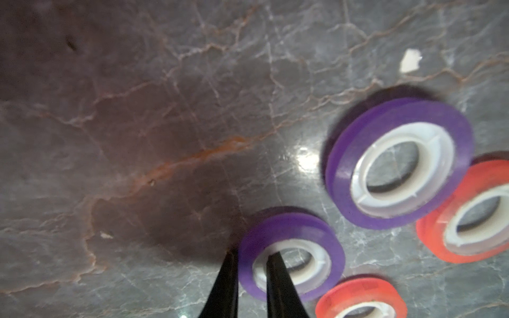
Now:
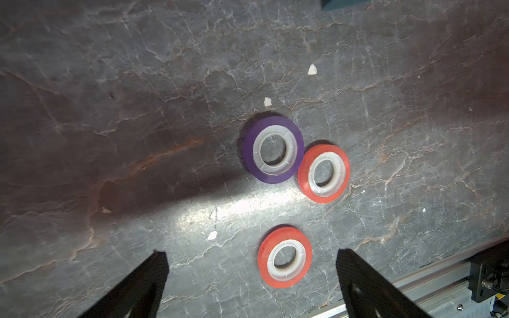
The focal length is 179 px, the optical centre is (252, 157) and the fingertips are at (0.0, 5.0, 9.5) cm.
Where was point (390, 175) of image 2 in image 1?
out of view
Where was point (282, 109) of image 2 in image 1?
[440, 80]
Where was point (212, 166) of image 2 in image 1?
[267, 187]
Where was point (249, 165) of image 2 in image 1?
[337, 192]
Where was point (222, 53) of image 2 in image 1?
out of view
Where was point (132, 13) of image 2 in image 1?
out of view
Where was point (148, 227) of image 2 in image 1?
[165, 259]
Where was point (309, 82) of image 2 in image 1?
out of view
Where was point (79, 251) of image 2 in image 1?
[83, 274]
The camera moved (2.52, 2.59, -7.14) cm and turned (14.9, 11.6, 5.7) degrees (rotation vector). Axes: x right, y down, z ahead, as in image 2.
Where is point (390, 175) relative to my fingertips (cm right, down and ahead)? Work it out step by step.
Match in image 1: out of view, so can't triangulate
Depth by eye ≈ 19.6 cm
Right of the camera ≈ 15.2 cm
Down from the camera ≈ 1.8 cm
Offset = (right, down, depth) − fingertips = (15.2, 1.8, 19.6) − (0.0, 5.0, 9.5) = (15.2, -3.2, 10.1) cm
Between the fingers? no
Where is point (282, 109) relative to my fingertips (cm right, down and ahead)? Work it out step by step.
Match in image 1: (440, 80)
Lens distortion: small
Without the rotation = (440, 80) rotated by (-14.9, -11.6, -5.7) degrees = (362, 126)
Parallax in x = 362 − 282 = 80 px
Pixels from centre = 362 − 252 = 110 px
Depth = (focal length × move right − pixels from centre × move ahead) ÷ parallax = (179 × 2.52 − 110 × (-7.14)) ÷ 80 = (451.08 − (-785.4)) ÷ 80 = 1236.48 ÷ 80 = 15.5 cm
Right of the camera ≈ 2.6 cm
Down from the camera ≈ -4.0 cm
Offset = (right, down, depth) − fingertips = (2.6, -4.0, 15.5) − (0.0, 5.0, 9.5) = (2.6, -9.0, 6.0) cm
Between the fingers? no
